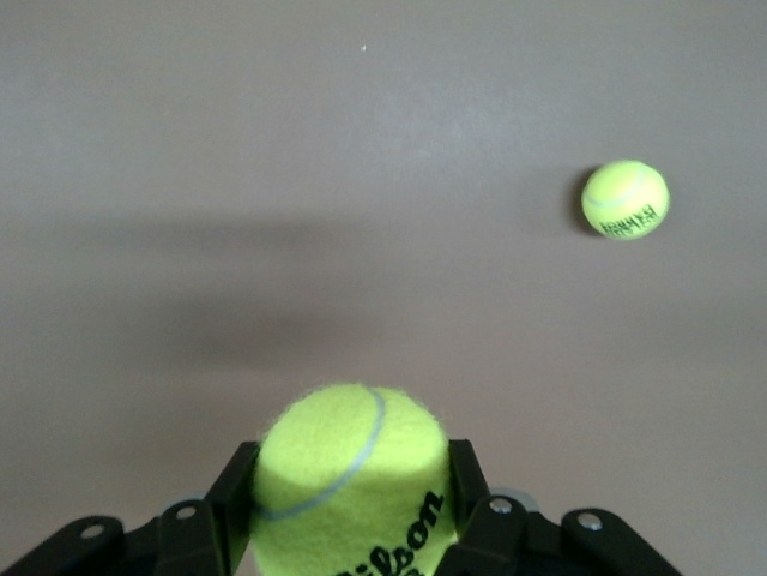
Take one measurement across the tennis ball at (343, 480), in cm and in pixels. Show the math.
Actual size ~ 5.7 cm
Endpoints: (254, 480), (450, 480)
Size in pixels = 450 - 254 = 196 px
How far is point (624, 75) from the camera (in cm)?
41.4
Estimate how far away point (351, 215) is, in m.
0.434
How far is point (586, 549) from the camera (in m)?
0.095
